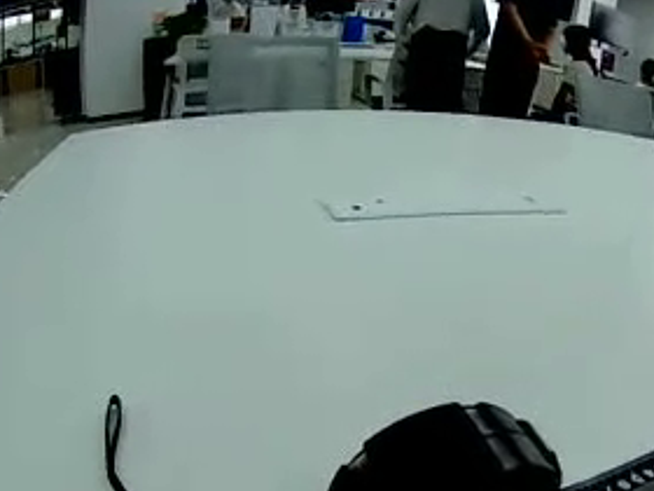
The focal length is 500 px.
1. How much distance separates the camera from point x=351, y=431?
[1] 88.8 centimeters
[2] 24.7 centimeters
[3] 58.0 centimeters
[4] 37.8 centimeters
[2]
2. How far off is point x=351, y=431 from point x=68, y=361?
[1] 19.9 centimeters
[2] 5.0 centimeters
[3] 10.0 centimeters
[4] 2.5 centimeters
[1]
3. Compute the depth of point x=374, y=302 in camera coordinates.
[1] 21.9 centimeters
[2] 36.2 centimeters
[2]
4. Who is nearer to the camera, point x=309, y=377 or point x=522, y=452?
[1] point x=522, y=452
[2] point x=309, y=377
[1]
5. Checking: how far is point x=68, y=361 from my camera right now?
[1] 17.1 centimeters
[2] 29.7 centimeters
[2]
